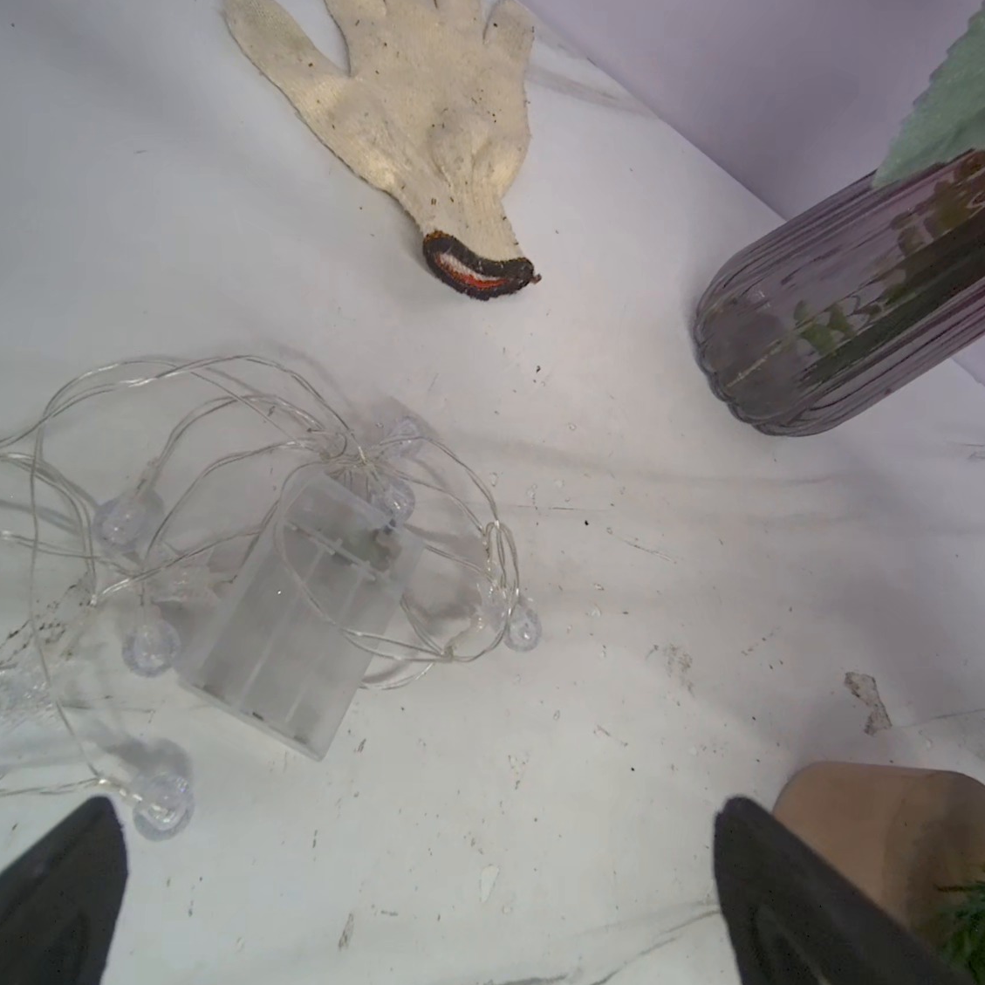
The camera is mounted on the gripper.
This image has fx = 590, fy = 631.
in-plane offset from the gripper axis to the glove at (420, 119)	left by 0.4 cm, up by 11.3 cm
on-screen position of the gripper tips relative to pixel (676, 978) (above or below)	above
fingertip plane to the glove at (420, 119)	27.8 cm
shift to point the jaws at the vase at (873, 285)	right by 19.3 cm, up by 5.0 cm
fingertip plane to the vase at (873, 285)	20.2 cm
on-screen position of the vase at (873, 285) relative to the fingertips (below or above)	above
